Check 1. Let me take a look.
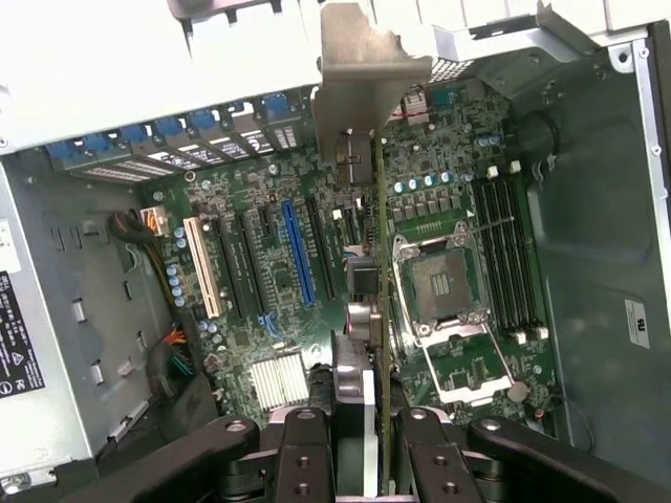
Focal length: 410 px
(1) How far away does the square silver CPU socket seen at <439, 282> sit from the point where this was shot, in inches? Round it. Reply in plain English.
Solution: About 14 inches.
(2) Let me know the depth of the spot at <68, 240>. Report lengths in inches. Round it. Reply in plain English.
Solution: Its depth is about 10 inches.
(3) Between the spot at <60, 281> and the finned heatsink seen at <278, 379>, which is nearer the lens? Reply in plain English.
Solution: That would be the spot at <60, 281>.
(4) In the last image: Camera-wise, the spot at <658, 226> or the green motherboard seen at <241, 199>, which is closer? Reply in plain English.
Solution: That would be the spot at <658, 226>.
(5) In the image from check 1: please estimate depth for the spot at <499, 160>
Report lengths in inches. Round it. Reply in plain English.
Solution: Maybe 14 inches.
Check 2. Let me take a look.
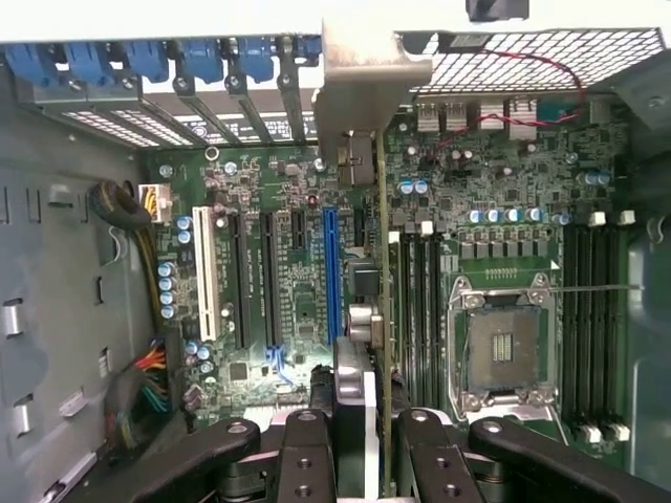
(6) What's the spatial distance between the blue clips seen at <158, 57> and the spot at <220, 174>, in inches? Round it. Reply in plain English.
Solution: Close to 5 inches.
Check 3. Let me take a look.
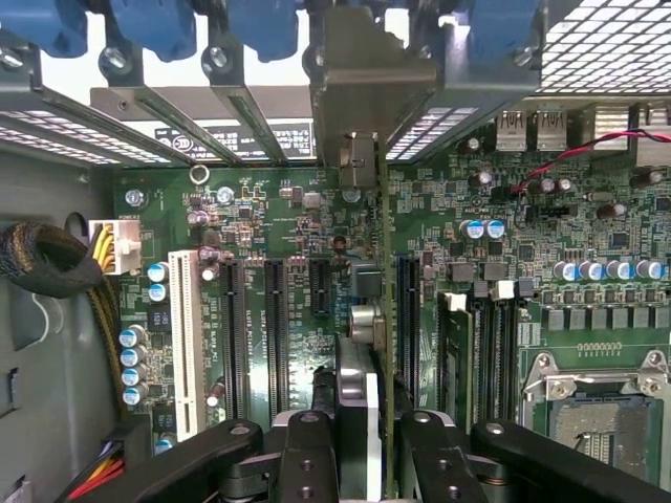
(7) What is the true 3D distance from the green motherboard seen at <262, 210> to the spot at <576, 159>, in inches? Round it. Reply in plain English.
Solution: About 6 inches, straight-line.
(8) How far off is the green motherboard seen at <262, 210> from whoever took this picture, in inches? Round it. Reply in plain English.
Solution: That's 8 inches.
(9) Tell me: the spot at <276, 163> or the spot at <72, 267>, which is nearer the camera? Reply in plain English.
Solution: Pretty sure it's the spot at <72, 267>.
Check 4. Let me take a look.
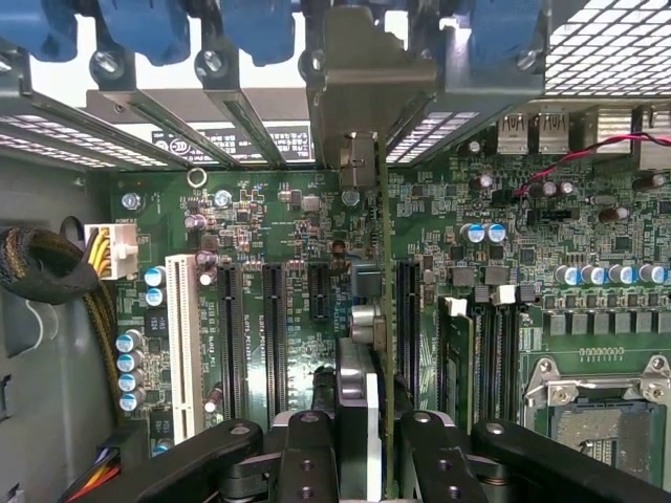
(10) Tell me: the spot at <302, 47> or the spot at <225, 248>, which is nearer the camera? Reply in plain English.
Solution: The spot at <302, 47>, I think.
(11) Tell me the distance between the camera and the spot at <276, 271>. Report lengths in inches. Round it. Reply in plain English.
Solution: Around 7 inches.
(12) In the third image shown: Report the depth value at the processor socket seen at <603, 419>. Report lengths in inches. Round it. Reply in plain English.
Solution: The camera is 8 inches from the processor socket seen at <603, 419>.
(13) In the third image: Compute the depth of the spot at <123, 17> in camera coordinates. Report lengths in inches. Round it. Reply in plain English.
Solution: 3 inches.
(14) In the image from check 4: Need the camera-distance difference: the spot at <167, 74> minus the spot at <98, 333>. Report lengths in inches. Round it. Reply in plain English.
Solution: That's about -4 inches.
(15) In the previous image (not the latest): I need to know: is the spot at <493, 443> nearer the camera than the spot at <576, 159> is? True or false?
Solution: True
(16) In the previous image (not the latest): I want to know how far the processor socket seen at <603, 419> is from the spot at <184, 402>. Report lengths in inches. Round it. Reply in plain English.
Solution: roughly 8 inches
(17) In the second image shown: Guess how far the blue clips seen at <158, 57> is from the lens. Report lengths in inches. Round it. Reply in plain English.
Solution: I'd say 6 inches.
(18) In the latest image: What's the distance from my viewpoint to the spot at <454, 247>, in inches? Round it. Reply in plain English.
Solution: Around 8 inches.
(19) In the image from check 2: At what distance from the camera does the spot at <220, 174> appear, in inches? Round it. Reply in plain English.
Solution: Close to 11 inches.
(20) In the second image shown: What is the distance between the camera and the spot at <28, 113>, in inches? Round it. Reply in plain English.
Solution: Around 6 inches.
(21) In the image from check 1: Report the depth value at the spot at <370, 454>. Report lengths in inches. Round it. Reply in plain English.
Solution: The depth is 4 inches.
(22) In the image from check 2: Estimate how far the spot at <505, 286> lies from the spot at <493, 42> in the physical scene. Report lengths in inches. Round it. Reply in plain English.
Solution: Best guess: 7 inches.
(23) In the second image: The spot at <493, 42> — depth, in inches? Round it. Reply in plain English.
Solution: Roughly 6 inches.
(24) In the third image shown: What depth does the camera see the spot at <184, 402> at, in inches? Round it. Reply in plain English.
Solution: Approximately 7 inches.
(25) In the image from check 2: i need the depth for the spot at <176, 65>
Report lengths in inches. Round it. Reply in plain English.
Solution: It's roughly 6 inches from the lens.
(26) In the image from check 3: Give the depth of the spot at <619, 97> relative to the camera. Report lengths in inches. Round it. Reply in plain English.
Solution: Estimated at 6 inches.
